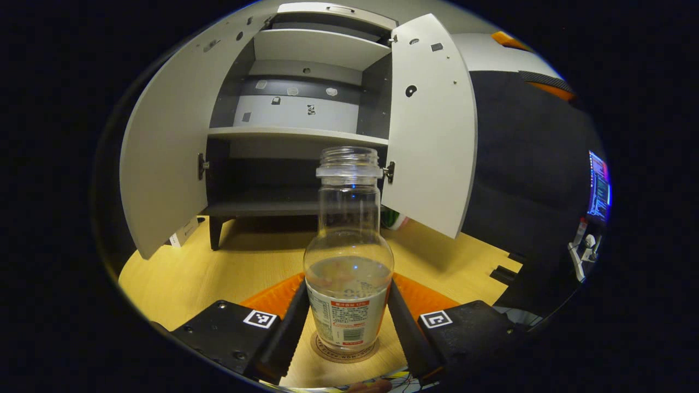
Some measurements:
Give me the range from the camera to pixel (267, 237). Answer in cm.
Roughly 47.0 cm.
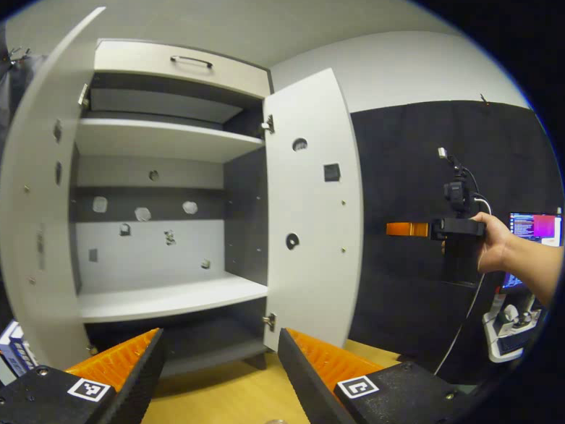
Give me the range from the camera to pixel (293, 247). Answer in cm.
Roughly 51.0 cm.
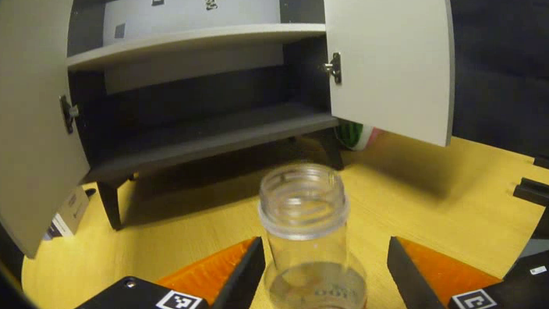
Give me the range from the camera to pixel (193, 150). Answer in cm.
Roughly 39.5 cm.
